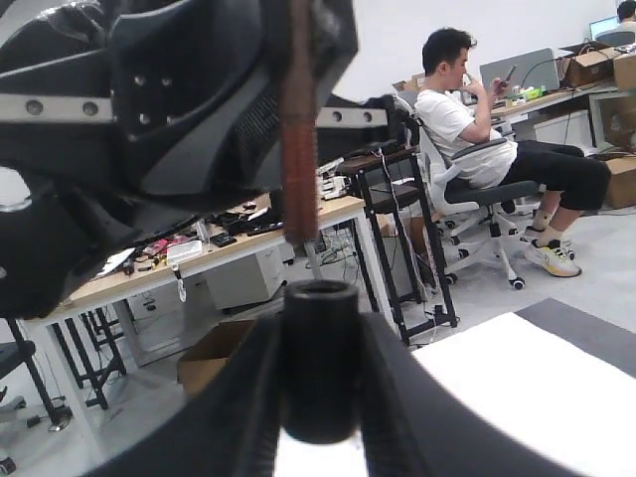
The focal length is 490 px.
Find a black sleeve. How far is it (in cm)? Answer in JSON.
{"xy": [318, 382], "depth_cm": 10.5}
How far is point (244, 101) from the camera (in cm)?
13.0
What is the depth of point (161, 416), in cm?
203.9
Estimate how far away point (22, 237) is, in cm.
23.9
